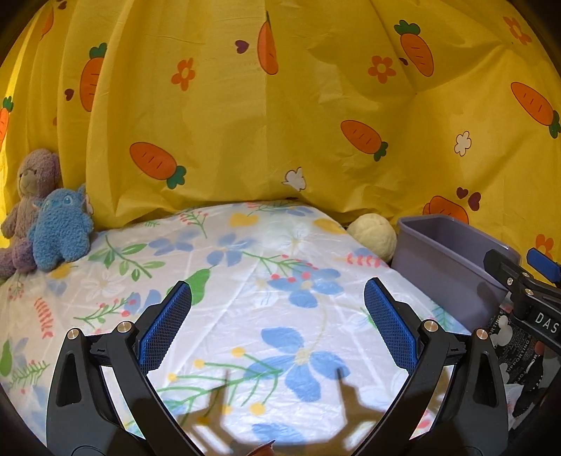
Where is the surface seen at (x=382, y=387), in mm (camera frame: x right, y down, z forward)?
(100, 157, 141)

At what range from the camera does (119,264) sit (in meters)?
0.312

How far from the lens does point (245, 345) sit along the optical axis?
0.200m

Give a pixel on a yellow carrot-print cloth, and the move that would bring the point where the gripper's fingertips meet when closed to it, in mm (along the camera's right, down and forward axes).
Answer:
(280, 105), offset (6, -274, 257)

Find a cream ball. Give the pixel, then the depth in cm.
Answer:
(373, 233), 46.5 cm

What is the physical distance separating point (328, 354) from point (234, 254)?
0.230 metres

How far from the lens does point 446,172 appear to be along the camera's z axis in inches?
16.79

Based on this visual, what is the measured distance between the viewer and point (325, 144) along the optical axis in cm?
52.3

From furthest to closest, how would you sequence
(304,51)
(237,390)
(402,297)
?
(304,51) > (402,297) > (237,390)

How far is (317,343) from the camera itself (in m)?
0.201

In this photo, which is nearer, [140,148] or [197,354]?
[197,354]

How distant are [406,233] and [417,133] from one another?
0.420m

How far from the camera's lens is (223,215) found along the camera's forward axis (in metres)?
0.468

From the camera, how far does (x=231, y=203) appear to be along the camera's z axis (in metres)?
0.519

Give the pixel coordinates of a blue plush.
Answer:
[59, 232]

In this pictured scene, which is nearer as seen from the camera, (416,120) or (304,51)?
(304,51)

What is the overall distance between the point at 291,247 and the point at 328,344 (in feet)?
0.640

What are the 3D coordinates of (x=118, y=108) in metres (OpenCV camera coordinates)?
(-0.346, -0.249, 0.315)

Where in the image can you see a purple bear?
(32, 189)

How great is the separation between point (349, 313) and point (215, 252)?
244 millimetres

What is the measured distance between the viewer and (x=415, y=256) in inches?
10.59

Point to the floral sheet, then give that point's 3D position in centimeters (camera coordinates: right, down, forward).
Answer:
(245,281), at (-4.6, 8.3, 29.9)
